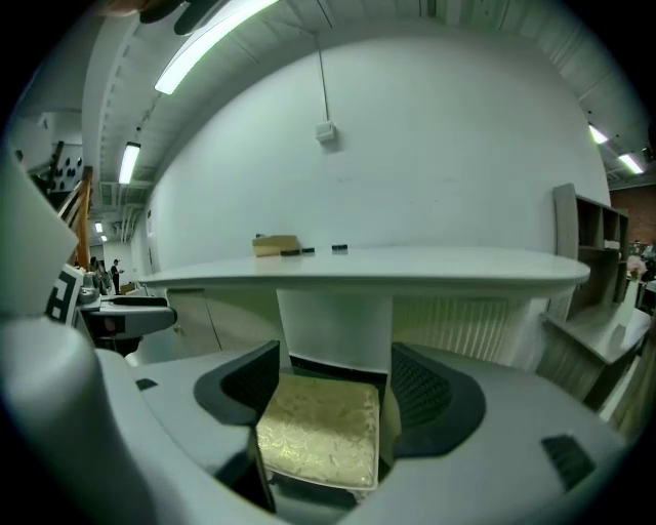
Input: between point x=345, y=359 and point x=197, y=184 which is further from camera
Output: point x=197, y=184
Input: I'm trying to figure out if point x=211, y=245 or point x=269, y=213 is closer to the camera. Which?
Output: point x=269, y=213
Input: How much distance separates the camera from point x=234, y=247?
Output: about 96.9 cm
